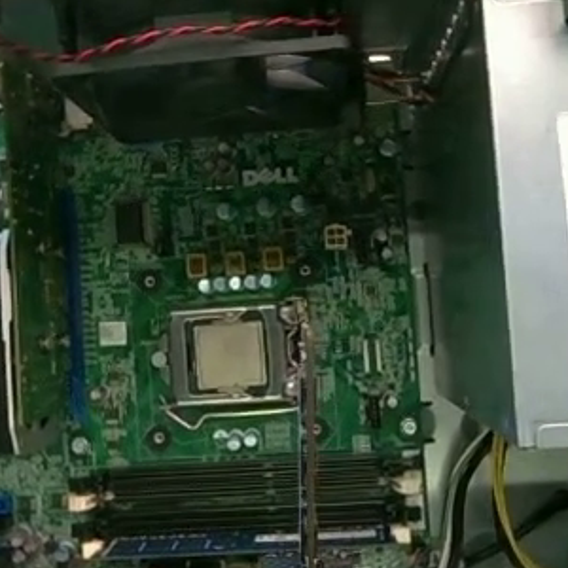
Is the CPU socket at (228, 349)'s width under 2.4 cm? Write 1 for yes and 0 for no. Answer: 0
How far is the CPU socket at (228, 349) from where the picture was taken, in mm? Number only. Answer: 352
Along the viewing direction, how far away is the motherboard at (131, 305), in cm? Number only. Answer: 36.2
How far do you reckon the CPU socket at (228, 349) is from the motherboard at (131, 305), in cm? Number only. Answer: 5.2
